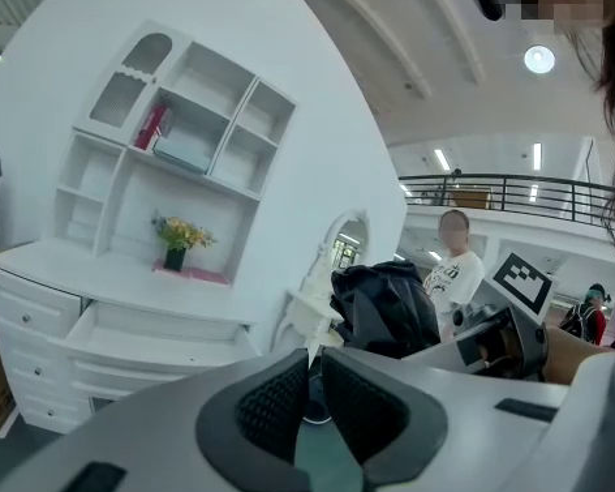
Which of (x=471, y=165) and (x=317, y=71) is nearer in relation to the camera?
(x=317, y=71)

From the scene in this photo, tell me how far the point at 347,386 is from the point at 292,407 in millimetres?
30

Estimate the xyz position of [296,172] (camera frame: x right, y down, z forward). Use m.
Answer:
(-0.081, -0.536, 1.395)

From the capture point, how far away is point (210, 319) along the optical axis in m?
0.645

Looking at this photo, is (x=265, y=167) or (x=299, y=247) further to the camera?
(x=299, y=247)

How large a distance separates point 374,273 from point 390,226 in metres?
2.267

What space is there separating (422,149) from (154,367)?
21.856ft

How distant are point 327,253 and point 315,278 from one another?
232 mm

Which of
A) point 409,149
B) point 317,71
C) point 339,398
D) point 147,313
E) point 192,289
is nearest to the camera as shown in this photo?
point 339,398

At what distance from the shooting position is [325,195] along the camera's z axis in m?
1.587

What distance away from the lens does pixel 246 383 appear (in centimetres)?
6.8

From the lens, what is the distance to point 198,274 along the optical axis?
101.3 centimetres

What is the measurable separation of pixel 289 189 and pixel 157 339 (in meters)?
1.183

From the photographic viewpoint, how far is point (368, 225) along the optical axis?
1860 mm

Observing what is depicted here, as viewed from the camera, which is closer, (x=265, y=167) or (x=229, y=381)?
(x=229, y=381)

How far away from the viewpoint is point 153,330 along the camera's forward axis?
0.555 m

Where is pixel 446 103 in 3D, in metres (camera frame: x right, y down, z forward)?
(3.524, -3.688, 3.795)

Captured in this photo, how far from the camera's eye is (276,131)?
115.6cm

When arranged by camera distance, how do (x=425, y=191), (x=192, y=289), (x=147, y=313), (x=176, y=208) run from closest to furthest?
(x=147, y=313) → (x=192, y=289) → (x=176, y=208) → (x=425, y=191)

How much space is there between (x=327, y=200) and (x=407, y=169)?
5308 mm

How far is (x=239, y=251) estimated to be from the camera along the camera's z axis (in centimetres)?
108.9

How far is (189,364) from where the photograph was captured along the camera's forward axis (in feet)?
1.282

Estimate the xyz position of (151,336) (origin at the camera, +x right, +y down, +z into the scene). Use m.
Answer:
(-0.554, 0.314, 0.552)
